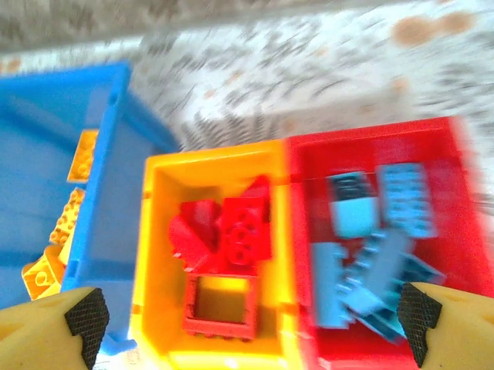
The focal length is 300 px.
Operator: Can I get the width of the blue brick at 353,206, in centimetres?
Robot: Something like 3.6 centimetres.
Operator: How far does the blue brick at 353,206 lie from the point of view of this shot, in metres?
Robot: 0.243 metres or so.
